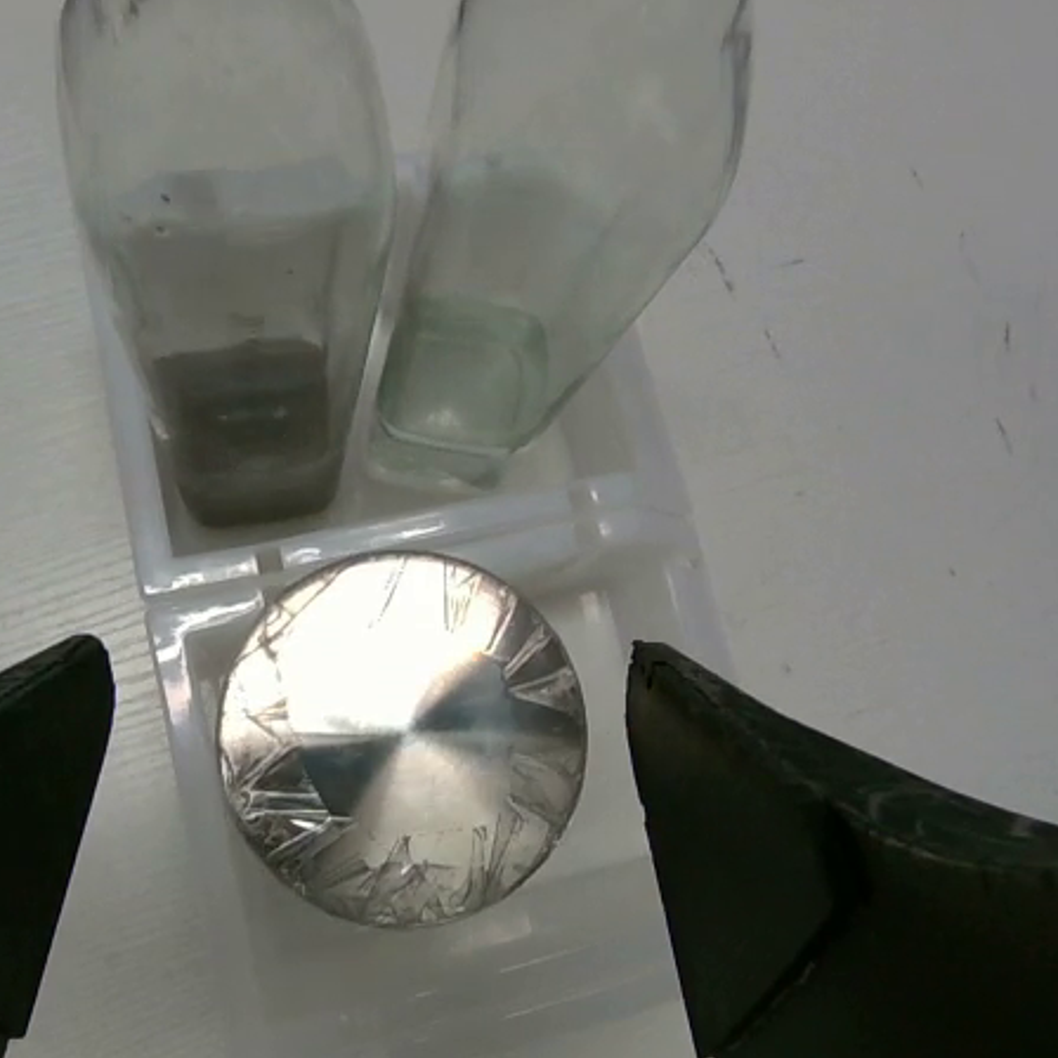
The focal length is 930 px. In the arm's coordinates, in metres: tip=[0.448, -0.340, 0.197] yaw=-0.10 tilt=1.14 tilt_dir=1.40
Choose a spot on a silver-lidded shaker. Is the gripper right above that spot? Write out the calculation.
Silver-lidded shaker: at (402, 735)
Where the gripper would land: (349, 677)
Offset right in the image ≈ 0.010 m
Offset up in the image ≈ -0.011 m
Image right, in the arm's axes = (cos(yaw), sin(yaw)) = (cos(-0.10), sin(-0.10)) = (0.995, -0.100)
Image up, in the arm's axes = (-sin(yaw), cos(yaw)) = (0.100, 0.995)
Move = offset right × image right + offset up × image up = 0.010 × (0.995, -0.100) + (-0.011) × (0.100, 0.995) = (0.009, -0.012) m
Goal = tip + move = (0.448, -0.340) + (0.009, -0.012) = (0.457, -0.352) m
Length of the move = √(0.009² + (-0.012)²) = 0.015 m
Lined up (within 0.02 m)? 0.015 < 0.02, so yes
